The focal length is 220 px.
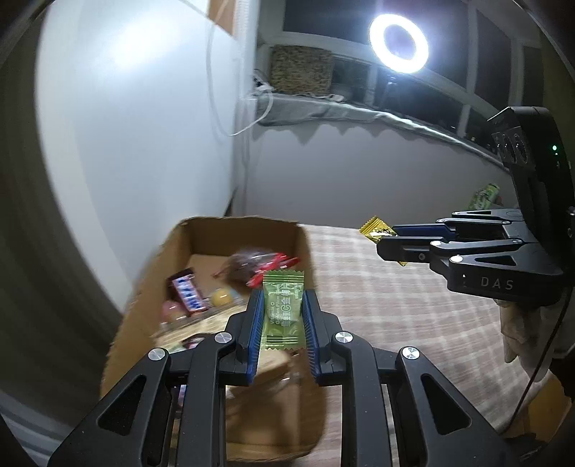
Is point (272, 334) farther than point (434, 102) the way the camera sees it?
No

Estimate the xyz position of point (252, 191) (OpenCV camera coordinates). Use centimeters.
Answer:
(-11.5, -17.4, 80.4)

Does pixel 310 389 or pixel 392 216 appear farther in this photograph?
pixel 392 216

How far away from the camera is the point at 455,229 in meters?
0.14

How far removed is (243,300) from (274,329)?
142mm

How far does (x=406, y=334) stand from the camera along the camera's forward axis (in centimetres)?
22.3

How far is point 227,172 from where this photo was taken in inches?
24.52

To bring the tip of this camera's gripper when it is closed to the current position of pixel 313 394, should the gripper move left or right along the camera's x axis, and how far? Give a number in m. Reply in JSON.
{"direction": "right", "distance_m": 0.024}

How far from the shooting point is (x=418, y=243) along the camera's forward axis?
135 millimetres

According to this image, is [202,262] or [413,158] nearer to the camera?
[202,262]

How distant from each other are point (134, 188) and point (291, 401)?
10.44 inches

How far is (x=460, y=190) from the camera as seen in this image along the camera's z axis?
0.75m

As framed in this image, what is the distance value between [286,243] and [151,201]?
18.5 centimetres

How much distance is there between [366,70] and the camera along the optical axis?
102.4 centimetres

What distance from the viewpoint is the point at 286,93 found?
108.0cm

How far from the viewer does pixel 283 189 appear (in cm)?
79.5

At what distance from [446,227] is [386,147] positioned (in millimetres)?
661

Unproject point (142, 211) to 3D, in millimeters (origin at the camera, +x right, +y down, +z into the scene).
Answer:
(-162, -32, 216)

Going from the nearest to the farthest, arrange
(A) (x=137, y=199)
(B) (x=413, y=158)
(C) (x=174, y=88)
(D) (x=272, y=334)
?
(D) (x=272, y=334) < (A) (x=137, y=199) < (C) (x=174, y=88) < (B) (x=413, y=158)

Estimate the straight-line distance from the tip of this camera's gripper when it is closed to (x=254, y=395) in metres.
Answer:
0.12

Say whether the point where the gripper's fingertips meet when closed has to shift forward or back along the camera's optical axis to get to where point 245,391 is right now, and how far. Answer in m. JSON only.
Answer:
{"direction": "forward", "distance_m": 0.031}

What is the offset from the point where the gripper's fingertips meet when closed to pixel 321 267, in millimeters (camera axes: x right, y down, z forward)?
(55, 7, 180)

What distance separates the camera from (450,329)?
221 mm

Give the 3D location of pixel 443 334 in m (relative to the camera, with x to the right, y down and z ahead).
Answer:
(0.215, 0.129, 0.217)

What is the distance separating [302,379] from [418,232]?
0.17 meters

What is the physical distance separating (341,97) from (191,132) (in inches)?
35.38

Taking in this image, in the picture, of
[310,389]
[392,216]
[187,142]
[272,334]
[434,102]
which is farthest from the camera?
[434,102]
